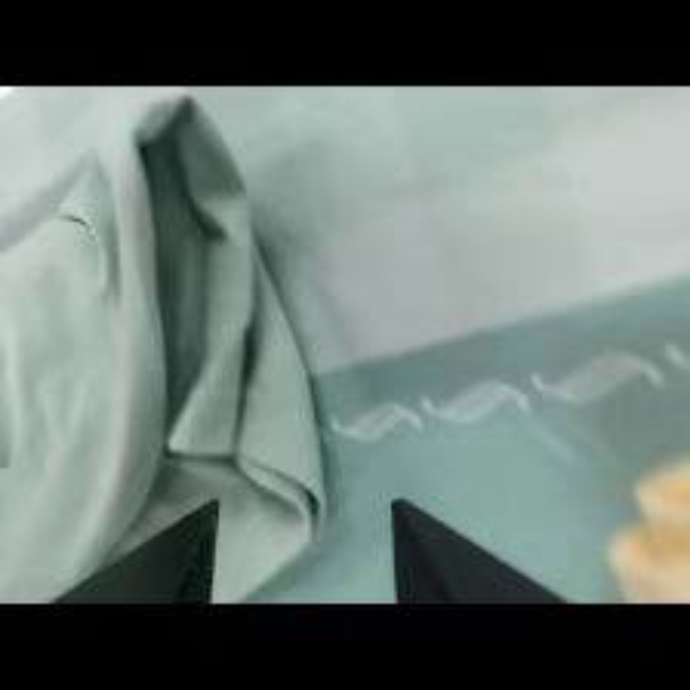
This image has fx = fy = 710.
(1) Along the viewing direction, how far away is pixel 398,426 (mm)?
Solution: 235 millimeters
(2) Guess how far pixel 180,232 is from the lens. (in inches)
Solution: 9.7 inches
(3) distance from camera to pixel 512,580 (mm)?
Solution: 142 millimeters
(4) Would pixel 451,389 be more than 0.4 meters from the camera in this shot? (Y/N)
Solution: N
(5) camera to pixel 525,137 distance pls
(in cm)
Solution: 19.4 centimeters
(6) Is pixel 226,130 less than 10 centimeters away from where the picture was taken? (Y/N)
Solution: N
